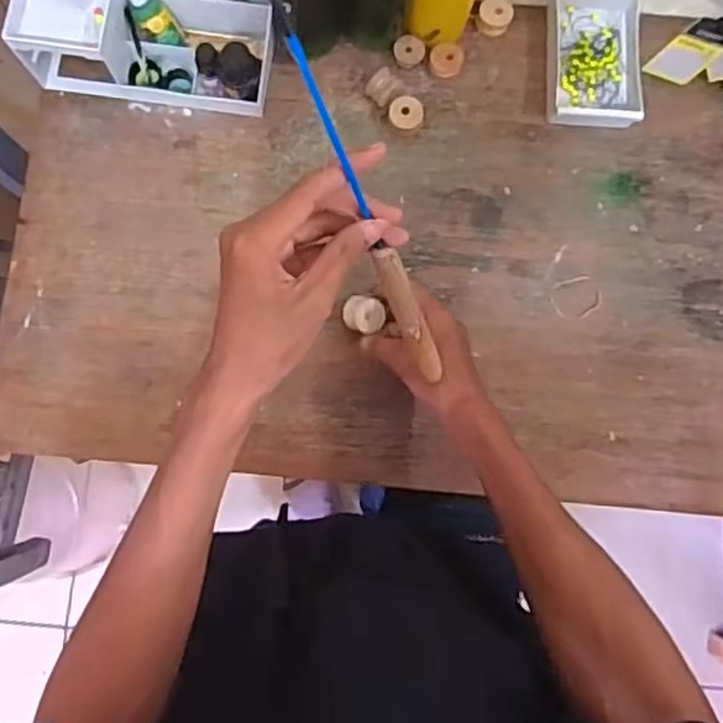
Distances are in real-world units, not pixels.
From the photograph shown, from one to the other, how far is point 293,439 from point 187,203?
0.816ft

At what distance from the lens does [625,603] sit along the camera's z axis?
0.479 metres

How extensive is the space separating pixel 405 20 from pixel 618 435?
1.461 ft

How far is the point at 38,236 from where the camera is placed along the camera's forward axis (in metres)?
0.689

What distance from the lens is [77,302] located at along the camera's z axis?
26.97 inches

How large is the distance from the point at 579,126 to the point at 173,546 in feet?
1.844

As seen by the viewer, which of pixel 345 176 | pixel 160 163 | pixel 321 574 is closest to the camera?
pixel 345 176

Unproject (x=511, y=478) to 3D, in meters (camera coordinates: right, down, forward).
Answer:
(0.102, 0.077, 0.538)

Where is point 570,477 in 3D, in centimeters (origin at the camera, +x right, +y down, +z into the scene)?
(18.8, 10.0, 71.1)

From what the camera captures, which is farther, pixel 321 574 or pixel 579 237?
pixel 579 237

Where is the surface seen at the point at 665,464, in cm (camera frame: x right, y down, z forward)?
(27.2, 8.6, 70.4)

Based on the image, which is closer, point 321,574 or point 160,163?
point 321,574

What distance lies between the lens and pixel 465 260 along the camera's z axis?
0.716m

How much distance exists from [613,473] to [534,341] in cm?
13.7

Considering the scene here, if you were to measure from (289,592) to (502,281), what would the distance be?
37.0 cm

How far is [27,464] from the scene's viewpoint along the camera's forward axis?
101.8 cm

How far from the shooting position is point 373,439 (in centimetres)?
69.6

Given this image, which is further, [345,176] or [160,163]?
[160,163]

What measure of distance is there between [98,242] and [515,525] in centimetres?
45.5

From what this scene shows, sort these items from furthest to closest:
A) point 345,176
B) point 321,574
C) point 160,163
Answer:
point 160,163
point 321,574
point 345,176

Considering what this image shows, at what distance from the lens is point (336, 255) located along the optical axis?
40.8 cm

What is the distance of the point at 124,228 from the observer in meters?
0.694

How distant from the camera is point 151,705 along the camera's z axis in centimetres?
42.0
